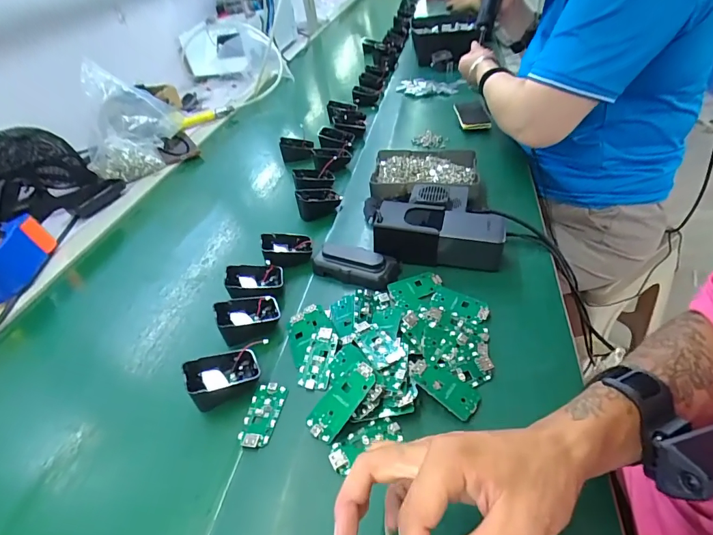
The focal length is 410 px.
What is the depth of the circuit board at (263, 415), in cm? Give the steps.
Edges: (275, 382), (249, 448)
Real span ≈ 6.6 cm
Apparent span = √((275 - 249)² + (448 - 382)²) = 71 px
Distance from the camera = focal length × real span / apparent span = 410 × 6.6 / 71 = 38.1 cm
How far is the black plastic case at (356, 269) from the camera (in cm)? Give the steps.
Edges: (314, 257), (398, 276)
Real span ≈ 10.9 cm
Apparent span = √((398 - 314)² + (276 - 257)²) = 86 px
Distance from the camera = focal length × real span / apparent span = 410 × 10.9 / 86 = 52.0 cm
